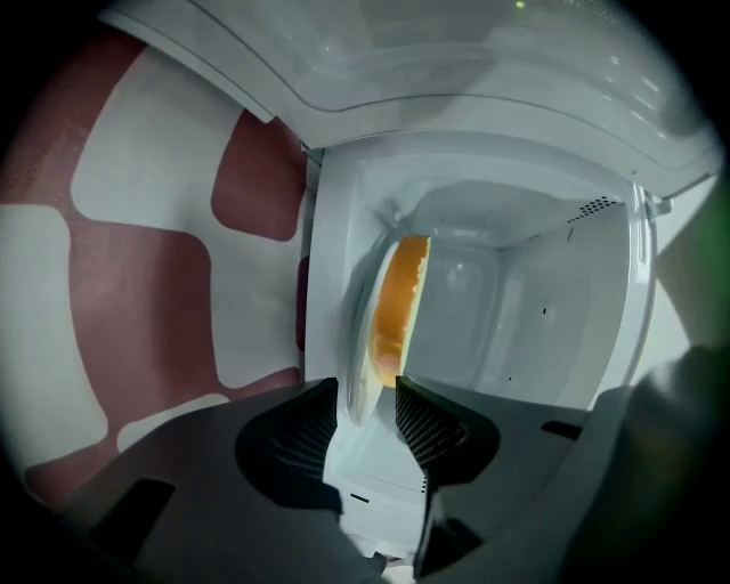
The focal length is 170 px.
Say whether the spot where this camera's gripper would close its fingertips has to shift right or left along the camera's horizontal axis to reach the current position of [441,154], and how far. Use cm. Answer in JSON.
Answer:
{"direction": "right", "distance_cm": 3.7}

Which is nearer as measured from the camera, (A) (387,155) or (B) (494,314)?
(A) (387,155)

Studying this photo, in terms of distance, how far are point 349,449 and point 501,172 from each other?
0.927ft

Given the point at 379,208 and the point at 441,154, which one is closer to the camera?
the point at 441,154

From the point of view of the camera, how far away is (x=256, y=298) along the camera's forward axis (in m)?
0.100

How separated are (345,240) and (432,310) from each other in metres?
0.276

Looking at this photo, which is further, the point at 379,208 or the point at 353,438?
the point at 353,438

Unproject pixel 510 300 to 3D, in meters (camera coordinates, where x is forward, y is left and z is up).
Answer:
(0.238, -0.245, -0.014)

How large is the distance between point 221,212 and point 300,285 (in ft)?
0.254

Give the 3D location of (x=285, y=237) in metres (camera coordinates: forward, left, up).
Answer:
(0.115, 0.057, 0.039)

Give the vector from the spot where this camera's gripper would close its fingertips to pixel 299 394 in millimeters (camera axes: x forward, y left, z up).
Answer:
(-41, 38, 7)

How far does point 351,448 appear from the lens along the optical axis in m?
0.155

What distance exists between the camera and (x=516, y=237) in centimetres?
20.6

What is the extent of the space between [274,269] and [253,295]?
2.3 cm

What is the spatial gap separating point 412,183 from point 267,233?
0.404 ft

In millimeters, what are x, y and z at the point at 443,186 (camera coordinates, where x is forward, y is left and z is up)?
(149, -80, 107)

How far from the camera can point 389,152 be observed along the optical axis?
87mm

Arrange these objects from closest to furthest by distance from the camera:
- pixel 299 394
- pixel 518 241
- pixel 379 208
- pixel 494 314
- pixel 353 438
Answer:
pixel 299 394 → pixel 379 208 → pixel 353 438 → pixel 518 241 → pixel 494 314

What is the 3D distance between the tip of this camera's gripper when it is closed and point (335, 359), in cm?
2.9

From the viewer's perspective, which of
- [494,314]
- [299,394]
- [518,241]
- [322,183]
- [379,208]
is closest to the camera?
[299,394]

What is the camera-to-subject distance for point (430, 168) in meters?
0.094

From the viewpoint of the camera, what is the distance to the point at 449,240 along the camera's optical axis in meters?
0.290

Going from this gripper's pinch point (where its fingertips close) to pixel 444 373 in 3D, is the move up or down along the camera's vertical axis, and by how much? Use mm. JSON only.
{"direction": "down", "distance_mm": 118}

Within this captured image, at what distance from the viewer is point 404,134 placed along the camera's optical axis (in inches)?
3.14

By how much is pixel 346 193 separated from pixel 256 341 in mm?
114

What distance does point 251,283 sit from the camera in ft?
0.314

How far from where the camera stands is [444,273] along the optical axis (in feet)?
1.033
